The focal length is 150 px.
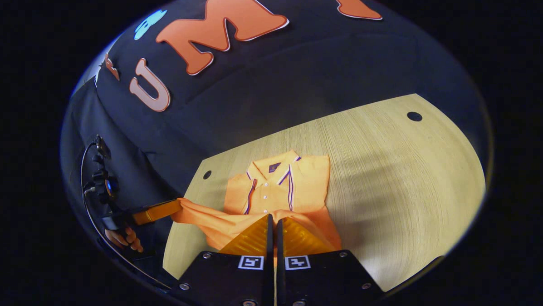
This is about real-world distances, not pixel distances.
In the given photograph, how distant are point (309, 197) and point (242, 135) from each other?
16.51 inches

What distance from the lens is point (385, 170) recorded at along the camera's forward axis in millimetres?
230

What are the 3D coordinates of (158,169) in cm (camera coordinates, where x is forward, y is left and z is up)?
(67.7, 68.4, -10.7)

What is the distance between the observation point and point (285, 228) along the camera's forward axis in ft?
0.374

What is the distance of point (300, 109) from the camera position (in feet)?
1.526

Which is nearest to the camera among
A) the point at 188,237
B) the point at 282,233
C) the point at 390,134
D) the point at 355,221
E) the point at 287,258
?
the point at 287,258

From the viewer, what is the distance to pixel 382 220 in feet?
0.551

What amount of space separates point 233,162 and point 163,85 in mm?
461

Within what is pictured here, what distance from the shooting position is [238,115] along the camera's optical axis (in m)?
0.506

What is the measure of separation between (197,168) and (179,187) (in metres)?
0.195

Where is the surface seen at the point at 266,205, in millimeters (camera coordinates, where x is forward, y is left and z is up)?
(315, 12, -137)

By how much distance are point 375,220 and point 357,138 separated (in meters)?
0.240

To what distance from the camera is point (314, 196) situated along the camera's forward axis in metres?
0.267

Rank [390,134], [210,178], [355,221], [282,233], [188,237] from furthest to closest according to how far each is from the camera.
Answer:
[210,178], [188,237], [390,134], [355,221], [282,233]

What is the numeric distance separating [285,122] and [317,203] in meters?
0.355

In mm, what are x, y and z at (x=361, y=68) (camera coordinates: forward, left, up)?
(295, -263, 283)

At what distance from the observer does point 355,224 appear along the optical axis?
193 millimetres

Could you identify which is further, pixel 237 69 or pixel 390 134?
pixel 237 69

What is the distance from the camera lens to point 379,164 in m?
0.249

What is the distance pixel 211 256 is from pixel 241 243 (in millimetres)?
31

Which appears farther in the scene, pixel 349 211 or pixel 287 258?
pixel 349 211

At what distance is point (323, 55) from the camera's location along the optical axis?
28.9cm
